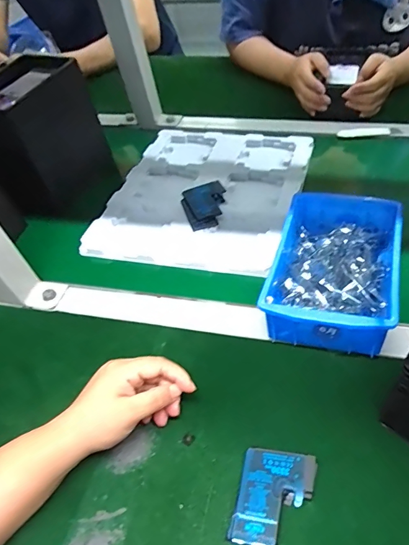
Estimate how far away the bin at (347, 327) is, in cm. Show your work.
Edges: (331, 194), (331, 350)
Real size ≈ 17.7 cm
Apparent size = 350 - 194 = 156 px
Focal length ≈ 400 px
Distance from the camera = focal length × real size / apparent size = 400 × 17.7 / 156 = 45.4 cm
